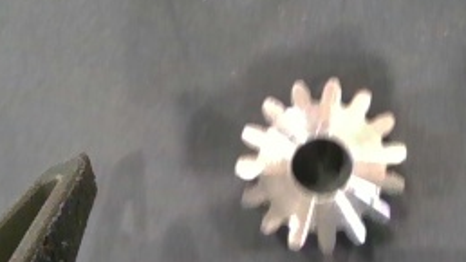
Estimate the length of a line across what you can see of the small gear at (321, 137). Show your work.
Real size ≈ 3.8 cm
Edges: (316, 233), (325, 83)
Apparent size = √((325 − 316)² + (233 − 83)²) = 150 px
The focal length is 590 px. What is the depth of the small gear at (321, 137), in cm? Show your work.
Distance = focal length × real size / apparent size = 590 × 3.8 / 150 = 14.9 cm
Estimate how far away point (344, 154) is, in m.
0.15
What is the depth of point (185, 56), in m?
0.17
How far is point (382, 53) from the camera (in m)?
0.17
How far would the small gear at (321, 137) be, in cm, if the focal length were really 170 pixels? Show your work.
Distance = focal length × real size / apparent size = 170 × 3.8 / 150 = 4.3 cm
